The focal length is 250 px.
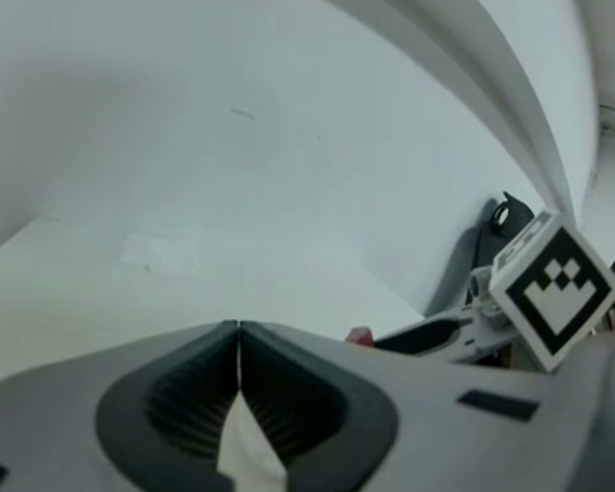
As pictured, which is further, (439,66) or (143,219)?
(439,66)

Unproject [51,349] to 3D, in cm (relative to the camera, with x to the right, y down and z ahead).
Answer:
(-23.3, 11.6, 15.6)

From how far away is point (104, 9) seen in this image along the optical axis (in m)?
0.19

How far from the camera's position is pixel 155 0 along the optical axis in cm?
22.8

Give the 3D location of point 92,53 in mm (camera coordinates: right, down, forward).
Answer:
(-327, -300, 220)

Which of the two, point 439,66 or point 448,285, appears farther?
point 448,285

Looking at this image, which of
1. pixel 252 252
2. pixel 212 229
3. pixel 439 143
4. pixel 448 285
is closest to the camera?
pixel 212 229

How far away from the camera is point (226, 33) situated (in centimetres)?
31.2

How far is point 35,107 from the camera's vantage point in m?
0.21

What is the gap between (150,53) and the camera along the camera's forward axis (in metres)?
0.27

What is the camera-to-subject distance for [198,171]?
0.40 meters

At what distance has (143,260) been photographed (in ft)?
1.12

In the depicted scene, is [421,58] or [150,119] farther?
[421,58]

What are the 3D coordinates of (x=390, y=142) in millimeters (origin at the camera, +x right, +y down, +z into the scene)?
(214, -247, 587)

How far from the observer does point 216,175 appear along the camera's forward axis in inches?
16.52

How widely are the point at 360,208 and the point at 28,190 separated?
0.72 meters

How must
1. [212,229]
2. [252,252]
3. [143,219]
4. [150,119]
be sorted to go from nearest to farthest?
[150,119], [143,219], [212,229], [252,252]

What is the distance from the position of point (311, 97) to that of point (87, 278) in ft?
1.64

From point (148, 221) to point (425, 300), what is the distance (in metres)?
1.04

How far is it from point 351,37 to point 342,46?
0.111 ft

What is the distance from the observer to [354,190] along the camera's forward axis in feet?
1.94

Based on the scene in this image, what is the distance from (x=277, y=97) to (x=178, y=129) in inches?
7.63

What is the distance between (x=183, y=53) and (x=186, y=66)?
24mm
